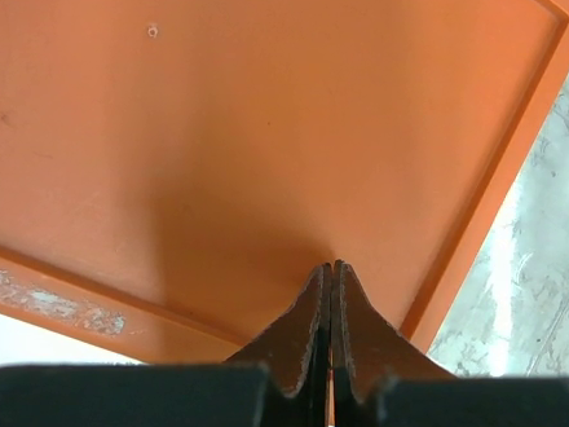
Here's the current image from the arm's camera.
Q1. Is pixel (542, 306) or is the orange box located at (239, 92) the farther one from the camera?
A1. Pixel (542, 306).

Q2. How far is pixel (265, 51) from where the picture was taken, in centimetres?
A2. Roughly 14.0 centimetres.

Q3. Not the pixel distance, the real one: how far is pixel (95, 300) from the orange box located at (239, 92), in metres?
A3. Roughly 0.070 metres.

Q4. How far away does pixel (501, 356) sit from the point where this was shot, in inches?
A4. Roughly 13.4 inches.

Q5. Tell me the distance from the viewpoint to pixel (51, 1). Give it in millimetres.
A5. Roughly 132 millimetres.

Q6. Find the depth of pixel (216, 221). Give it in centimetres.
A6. Roughly 14.6 centimetres.

